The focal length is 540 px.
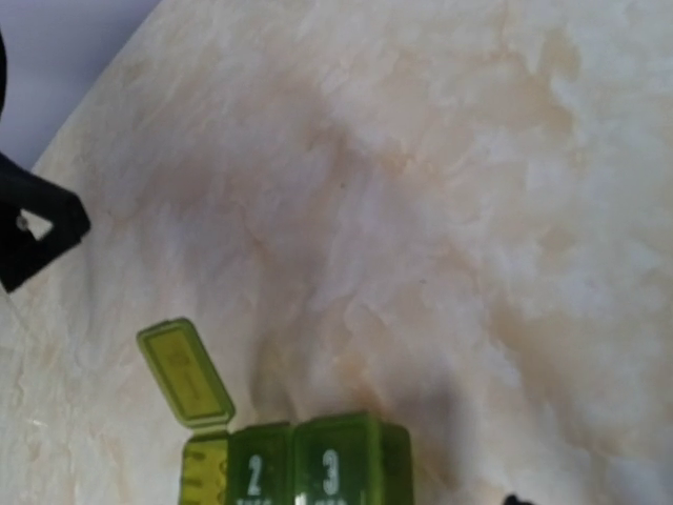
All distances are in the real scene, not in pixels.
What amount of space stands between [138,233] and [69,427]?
0.411ft

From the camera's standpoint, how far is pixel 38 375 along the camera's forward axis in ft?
1.135

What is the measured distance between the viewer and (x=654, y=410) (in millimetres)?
117

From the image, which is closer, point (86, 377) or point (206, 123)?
point (86, 377)

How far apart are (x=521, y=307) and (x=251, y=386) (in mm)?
110

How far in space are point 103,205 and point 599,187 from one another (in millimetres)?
341

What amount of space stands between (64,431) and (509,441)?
0.265 metres

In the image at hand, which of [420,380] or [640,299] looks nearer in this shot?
[640,299]

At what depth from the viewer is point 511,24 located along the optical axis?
0.196 m

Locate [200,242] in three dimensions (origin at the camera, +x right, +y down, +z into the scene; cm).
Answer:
(-6.8, -0.5, 27.3)

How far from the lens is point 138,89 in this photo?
438 millimetres

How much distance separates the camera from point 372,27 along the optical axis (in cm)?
25.3

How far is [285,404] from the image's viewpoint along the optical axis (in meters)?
0.193

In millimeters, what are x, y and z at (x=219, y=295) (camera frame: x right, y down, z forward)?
(-52, 20, 245)

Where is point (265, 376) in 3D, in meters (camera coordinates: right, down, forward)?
(-0.026, 0.048, 0.205)

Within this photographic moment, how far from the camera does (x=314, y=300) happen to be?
0.672 feet

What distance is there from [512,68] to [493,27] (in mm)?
26

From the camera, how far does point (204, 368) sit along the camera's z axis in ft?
0.576

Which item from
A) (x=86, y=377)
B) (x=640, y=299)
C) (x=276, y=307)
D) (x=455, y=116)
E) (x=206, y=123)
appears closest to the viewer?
(x=640, y=299)

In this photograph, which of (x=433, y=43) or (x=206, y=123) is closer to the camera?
(x=433, y=43)

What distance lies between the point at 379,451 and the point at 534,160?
0.103 m

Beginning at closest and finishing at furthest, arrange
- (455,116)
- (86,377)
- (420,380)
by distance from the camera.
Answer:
(420,380), (455,116), (86,377)

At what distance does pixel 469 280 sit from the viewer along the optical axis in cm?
16.6
